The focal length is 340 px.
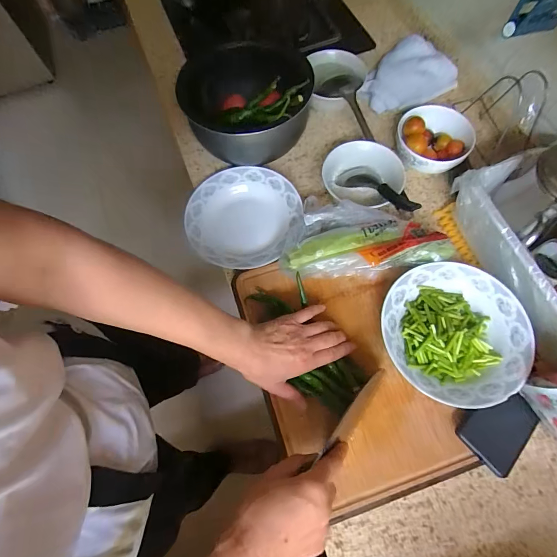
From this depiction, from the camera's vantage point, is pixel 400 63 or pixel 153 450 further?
pixel 400 63

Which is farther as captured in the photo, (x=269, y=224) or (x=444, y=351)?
(x=269, y=224)

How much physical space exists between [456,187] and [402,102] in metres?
0.239

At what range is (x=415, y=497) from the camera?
0.440 m

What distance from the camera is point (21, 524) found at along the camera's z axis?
0.215m

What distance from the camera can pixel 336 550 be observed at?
42.7 centimetres

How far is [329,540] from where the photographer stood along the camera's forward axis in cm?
43.3

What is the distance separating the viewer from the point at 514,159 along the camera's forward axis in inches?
19.53

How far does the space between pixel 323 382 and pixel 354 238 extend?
21.1 cm

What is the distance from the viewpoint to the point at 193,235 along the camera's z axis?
1.868 feet

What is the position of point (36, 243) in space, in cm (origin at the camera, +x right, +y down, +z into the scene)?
(-19.1, -2.8, 26.7)

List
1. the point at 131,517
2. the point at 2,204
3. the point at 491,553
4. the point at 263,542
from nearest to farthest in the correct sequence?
the point at 2,204, the point at 263,542, the point at 131,517, the point at 491,553

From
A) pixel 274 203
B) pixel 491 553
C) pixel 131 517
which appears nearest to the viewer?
pixel 131 517

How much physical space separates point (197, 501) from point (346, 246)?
723 mm

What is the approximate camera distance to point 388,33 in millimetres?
988

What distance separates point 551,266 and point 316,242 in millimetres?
327

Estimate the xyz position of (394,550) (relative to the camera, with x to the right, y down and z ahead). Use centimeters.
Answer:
(14.4, 33.8, 42.2)

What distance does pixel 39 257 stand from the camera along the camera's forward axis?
26.9 cm

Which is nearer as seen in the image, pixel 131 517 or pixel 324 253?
pixel 131 517

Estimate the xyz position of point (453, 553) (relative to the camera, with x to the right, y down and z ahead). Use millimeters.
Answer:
(215, 338, 417)

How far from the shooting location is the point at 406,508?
437 mm

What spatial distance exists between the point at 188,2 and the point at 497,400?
1.039 metres

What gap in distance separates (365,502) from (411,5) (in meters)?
1.164
